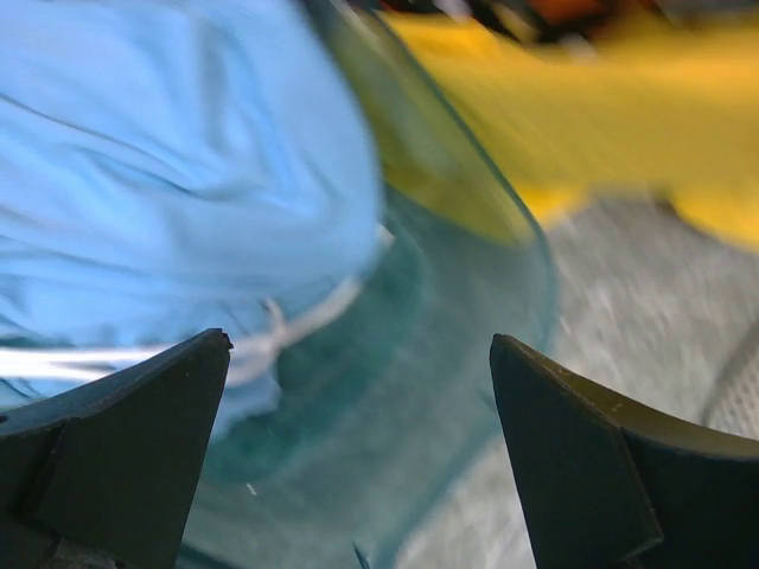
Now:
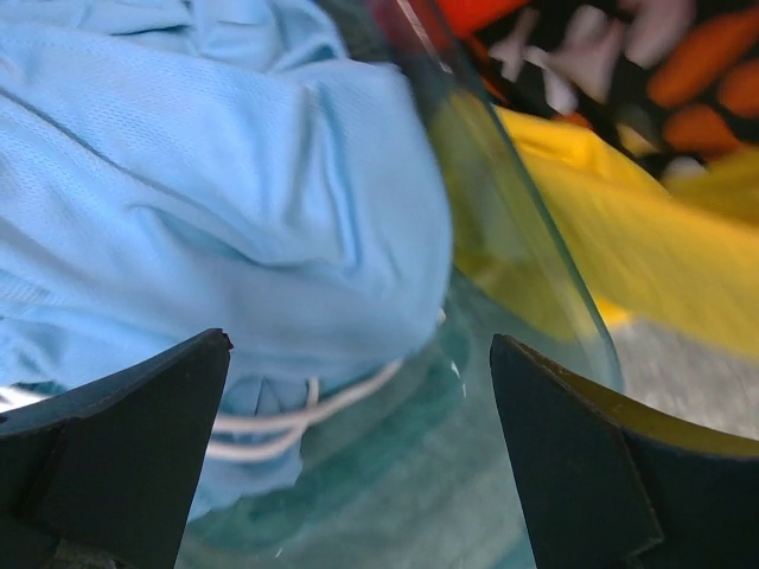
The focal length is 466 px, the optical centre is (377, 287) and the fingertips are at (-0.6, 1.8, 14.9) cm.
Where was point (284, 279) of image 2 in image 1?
[223, 207]
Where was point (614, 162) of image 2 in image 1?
[503, 49]
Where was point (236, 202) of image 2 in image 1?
[161, 137]
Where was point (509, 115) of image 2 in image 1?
[395, 19]
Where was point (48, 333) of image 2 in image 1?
[10, 284]
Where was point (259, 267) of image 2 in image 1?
[196, 197]
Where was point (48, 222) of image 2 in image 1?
out of view
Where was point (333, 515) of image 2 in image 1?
[322, 437]
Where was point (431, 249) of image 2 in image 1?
[356, 164]
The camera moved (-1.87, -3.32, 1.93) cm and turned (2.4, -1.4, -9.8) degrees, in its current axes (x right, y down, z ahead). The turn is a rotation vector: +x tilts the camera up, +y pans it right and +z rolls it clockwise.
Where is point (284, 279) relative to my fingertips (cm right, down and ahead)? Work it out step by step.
In image 1: (223, 207)
Lens distortion: small
Corrected for the turn = (223, 207) rotated by (-2.4, 1.4, 9.8) degrees = (250, 204)
Shift in y = 204 - 279 = -75 px
Pixels from centre = 204 - 287 = -83 px
Depth = (focal length * move down - pixels from centre * move ahead) / shift = (466 * (-3.32) - (-83) * 1.93) / (-75) = (-1547.12 - (-160.19)) / (-75) = -1386.93 / (-75) = 18.5 cm
Right of the camera = (x - centre x) * depth / focal length = (284 - 377) * 18.5 / 466 = -3.7 cm
Down from the camera = (y - centre y) * depth / focal length = (279 - 287) * 18.5 / 466 = -0.3 cm
Offset = (right, down, depth) - fingertips = (-3.7, -0.3, 18.5) - (-0.6, 1.8, 14.9) = (-3.1, -2.1, 3.6) cm
Would closing now pinch that exact spot? no
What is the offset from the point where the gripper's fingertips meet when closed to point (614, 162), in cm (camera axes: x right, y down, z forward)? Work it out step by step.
In image 1: (503, 49)
Lens distortion: small
Corrected for the turn = (503, 49) rotated by (-2.4, 1.4, 9.8) degrees = (549, 97)
Shift in x = 549 - 614 = -65 px
Pixels from centre = 549 - 377 = 172 px
Depth = (focal length * move right - pixels from centre * move ahead) / shift = (466 * (-1.87) - 172 * 1.93) / (-65) = (-871.42 - 331.96) / (-65) = -1203.38 / (-65) = 18.5 cm
Right of the camera = (x - centre x) * depth / focal length = (614 - 377) * 18.5 / 466 = 9.4 cm
Down from the camera = (y - centre y) * depth / focal length = (162 - 287) * 18.5 / 466 = -5.0 cm
Offset = (right, down, depth) - fingertips = (9.4, -5.0, 18.5) - (-0.6, 1.8, 14.9) = (10.0, -6.8, 3.6) cm
Would closing now pinch that exact spot? no
